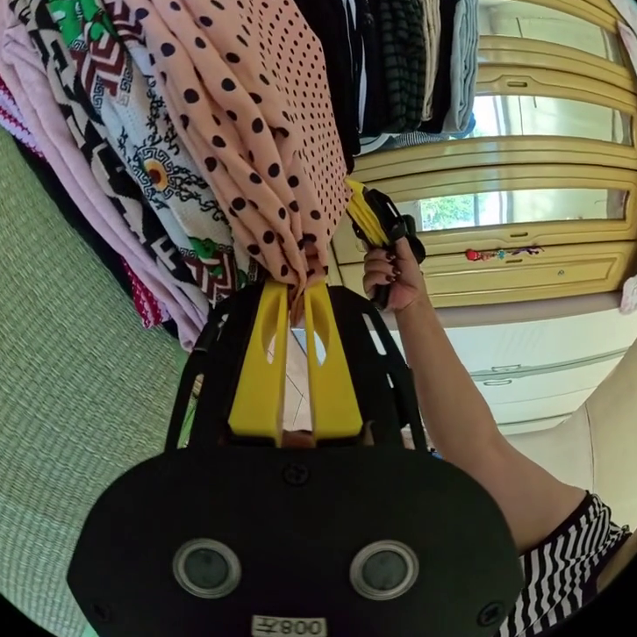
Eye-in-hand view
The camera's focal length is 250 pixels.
Identify whichever of the spot at pixel x=128, y=413 and the spot at pixel x=358, y=105 lies farther from the camera.
the spot at pixel x=358, y=105

Identify whichever of the spot at pixel x=129, y=370 and the spot at pixel x=114, y=108 lies farther from the camera.
the spot at pixel x=129, y=370

Identify whichever of the spot at pixel x=82, y=295 and the spot at pixel x=186, y=342 lies farther from the camera.
the spot at pixel x=186, y=342

what is distance of the spot at pixel x=192, y=303 to the camera
Answer in centimetres.
22.3 centimeters

The spot at pixel x=358, y=105 from the spot at pixel x=128, y=413, distance in centimetres?
82.6 centimeters

